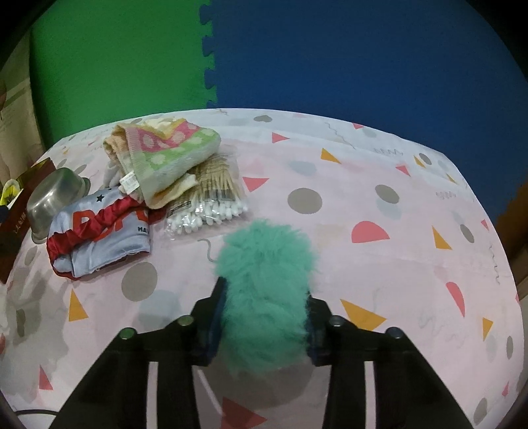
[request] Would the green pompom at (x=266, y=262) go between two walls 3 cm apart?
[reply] No
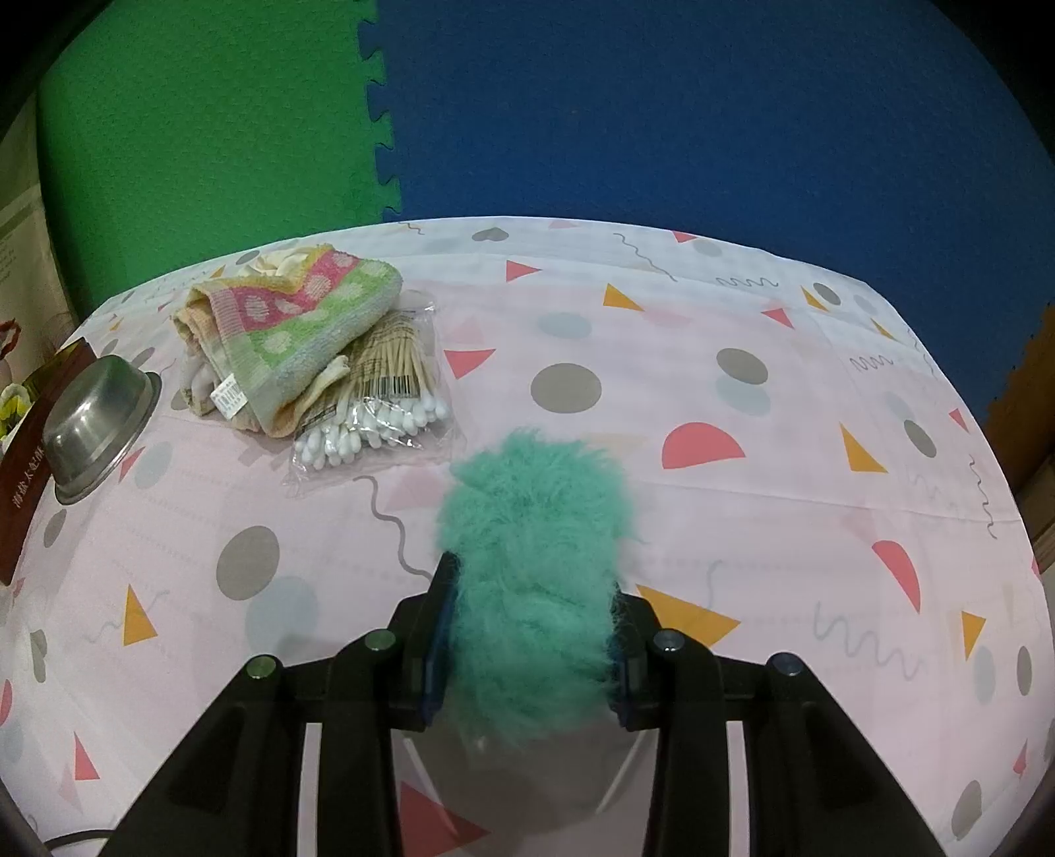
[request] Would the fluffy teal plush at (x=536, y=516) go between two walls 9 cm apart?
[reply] Yes
